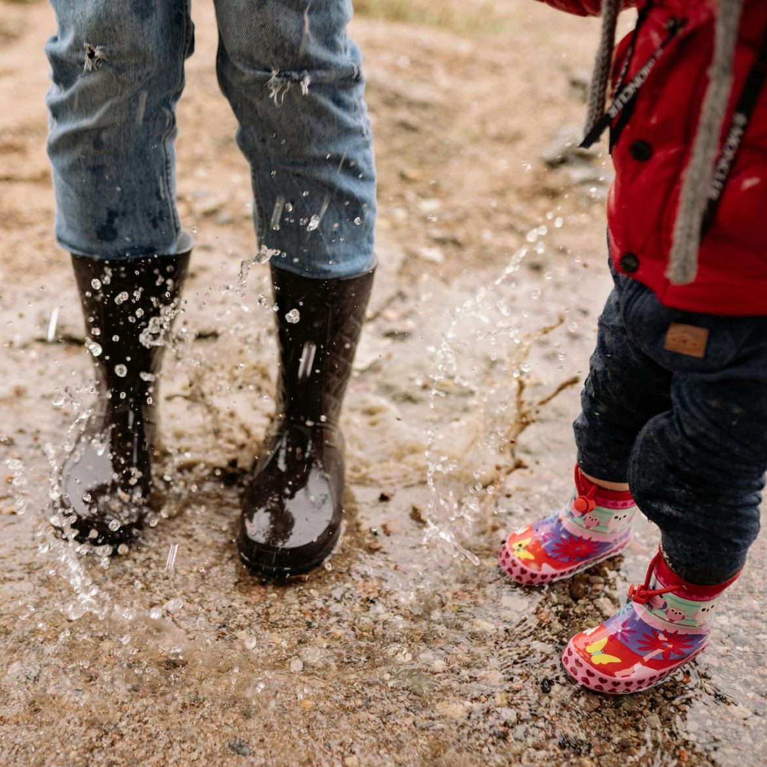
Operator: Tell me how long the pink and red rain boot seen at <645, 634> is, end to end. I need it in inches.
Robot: 7.1 in
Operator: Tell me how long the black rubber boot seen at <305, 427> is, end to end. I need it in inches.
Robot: 12.4 in
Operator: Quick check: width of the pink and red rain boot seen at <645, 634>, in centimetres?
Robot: 7.4 cm
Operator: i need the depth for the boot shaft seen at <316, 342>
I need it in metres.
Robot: 1.264 m
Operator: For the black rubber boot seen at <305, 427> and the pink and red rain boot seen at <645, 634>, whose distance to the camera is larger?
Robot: The black rubber boot
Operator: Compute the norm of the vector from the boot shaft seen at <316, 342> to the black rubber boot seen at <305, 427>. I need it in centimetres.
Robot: 9.7 cm
